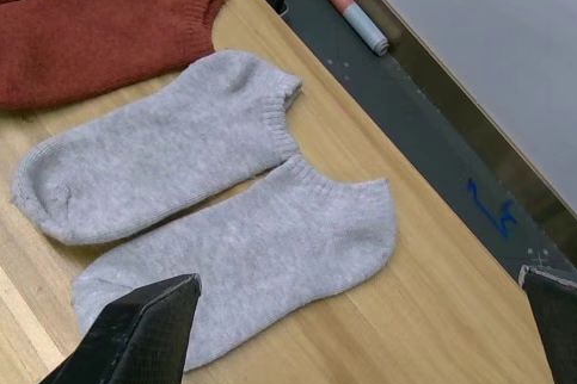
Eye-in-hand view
Looking through the camera, the light grey knit sock at (121, 172) is about 27 cm away.
The object referred to as the light grey knit sock at (121, 172) is roughly 19 cm long.
The z-distance from the camera to the rust red sock at (123, 25) is 32 cm.
